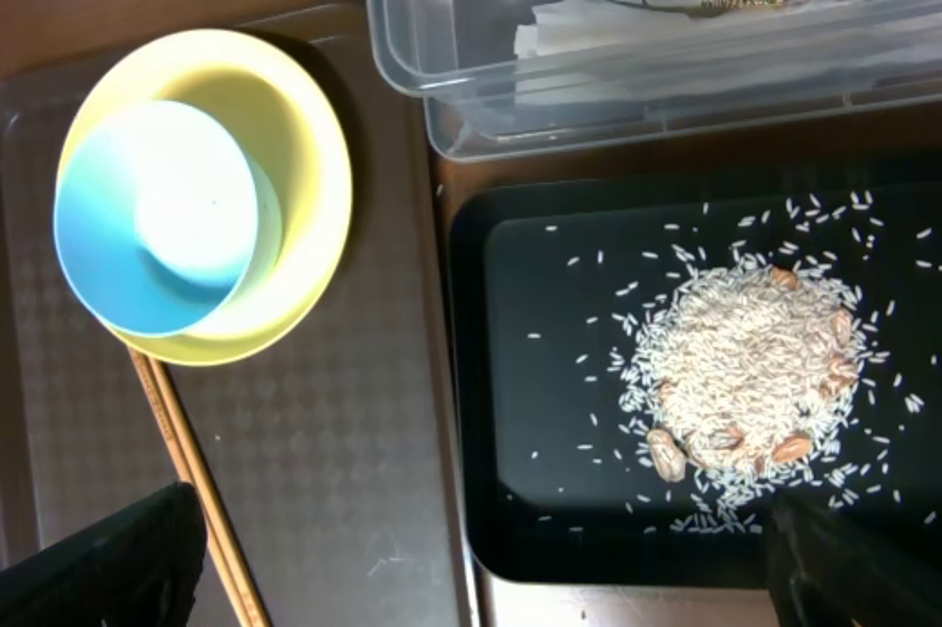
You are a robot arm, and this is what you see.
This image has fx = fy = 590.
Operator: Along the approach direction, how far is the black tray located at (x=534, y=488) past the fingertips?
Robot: ~7 in.
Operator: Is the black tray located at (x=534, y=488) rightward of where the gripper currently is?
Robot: Yes.
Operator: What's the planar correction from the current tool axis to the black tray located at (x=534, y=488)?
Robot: Right by 1 in, down by 5 in.
